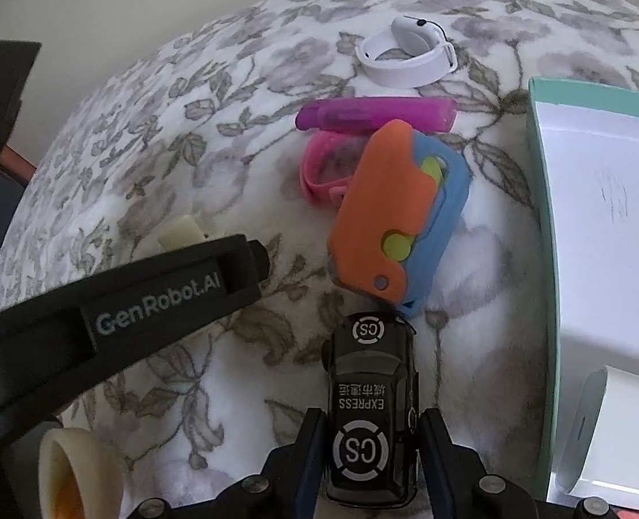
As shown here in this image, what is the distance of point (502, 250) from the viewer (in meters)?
0.128

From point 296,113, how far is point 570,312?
192 millimetres

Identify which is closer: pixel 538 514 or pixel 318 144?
pixel 538 514

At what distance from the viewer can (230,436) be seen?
142mm

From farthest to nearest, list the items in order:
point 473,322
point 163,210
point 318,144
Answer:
1. point 163,210
2. point 318,144
3. point 473,322

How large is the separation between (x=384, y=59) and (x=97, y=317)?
0.753 feet

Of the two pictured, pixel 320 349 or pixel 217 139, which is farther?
pixel 217 139

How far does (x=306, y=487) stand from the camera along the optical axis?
7.3cm

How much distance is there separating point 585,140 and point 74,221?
43.6cm

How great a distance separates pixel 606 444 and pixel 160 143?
0.354m

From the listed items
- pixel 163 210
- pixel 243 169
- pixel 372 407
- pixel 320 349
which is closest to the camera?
pixel 372 407

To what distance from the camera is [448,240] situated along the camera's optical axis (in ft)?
0.437

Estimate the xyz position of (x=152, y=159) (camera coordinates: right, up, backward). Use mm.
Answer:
(-147, 92, -277)

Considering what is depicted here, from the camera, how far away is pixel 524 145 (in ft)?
0.475

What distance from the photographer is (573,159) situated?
0.129 metres

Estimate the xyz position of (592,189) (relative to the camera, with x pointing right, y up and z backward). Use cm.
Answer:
(11.7, 3.8, -12.0)

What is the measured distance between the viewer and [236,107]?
253 mm

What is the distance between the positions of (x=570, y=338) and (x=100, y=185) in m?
0.403

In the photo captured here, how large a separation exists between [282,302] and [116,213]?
0.205 m

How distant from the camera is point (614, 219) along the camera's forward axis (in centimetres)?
11.0

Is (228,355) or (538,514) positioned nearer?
(538,514)

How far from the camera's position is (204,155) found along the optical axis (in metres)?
0.240

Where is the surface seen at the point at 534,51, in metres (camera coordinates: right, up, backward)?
(0.129, 0.145, -0.169)
